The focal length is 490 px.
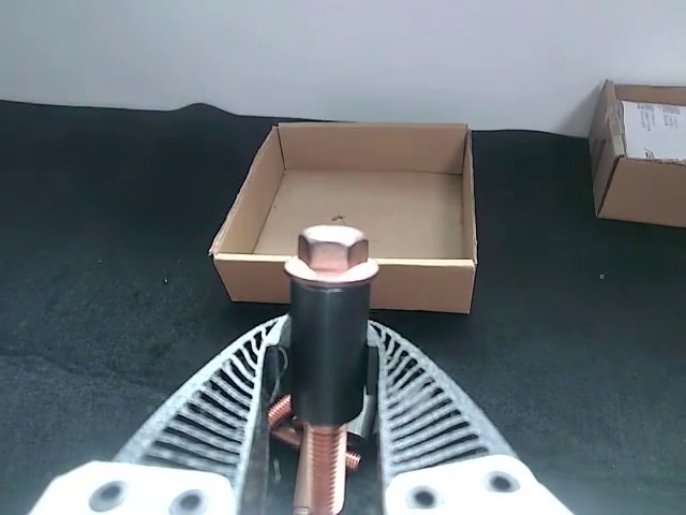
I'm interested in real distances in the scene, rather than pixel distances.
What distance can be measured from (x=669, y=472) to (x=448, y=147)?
251 mm

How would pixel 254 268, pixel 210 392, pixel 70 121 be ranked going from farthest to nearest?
pixel 70 121 > pixel 254 268 > pixel 210 392

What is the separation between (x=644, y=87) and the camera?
38.3 centimetres

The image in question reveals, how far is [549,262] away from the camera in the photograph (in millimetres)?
320

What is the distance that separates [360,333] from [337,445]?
3.4 centimetres

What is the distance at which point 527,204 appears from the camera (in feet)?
1.191

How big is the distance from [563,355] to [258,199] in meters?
0.225

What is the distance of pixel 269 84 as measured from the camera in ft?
1.555

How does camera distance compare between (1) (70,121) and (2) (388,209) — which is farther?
(1) (70,121)

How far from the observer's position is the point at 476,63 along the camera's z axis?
0.408m

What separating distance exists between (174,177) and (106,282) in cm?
12.3

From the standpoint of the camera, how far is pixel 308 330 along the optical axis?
0.115m

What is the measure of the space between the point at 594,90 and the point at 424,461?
405 mm

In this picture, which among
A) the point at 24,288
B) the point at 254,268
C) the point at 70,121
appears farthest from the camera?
the point at 70,121

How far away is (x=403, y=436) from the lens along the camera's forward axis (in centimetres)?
9.0

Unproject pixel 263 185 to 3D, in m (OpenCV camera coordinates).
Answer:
(-0.057, -0.049, 0.367)

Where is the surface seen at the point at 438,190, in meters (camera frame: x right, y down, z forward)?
(0.078, -0.047, 0.381)

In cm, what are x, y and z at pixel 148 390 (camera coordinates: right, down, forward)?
(-11.0, 8.1, 28.3)

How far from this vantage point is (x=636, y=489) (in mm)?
218

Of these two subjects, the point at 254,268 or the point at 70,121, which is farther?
the point at 70,121

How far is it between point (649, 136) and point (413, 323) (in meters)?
0.223

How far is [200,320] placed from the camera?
314 mm

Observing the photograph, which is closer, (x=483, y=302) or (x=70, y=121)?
(x=483, y=302)
